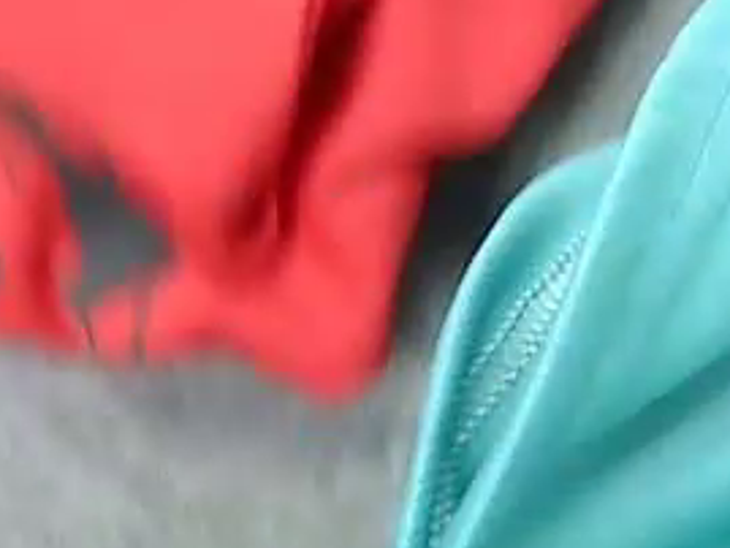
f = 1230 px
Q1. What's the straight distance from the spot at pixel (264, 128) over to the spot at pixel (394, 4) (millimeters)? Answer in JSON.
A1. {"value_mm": 28}

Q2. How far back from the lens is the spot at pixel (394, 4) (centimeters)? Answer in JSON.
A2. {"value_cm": 19.5}

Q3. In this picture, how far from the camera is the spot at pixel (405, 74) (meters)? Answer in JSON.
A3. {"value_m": 0.196}

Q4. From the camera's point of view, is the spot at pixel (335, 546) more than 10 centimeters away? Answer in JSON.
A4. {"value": true}

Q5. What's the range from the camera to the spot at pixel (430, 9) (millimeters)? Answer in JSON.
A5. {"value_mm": 196}

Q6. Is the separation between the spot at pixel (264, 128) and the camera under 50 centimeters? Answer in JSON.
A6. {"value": true}

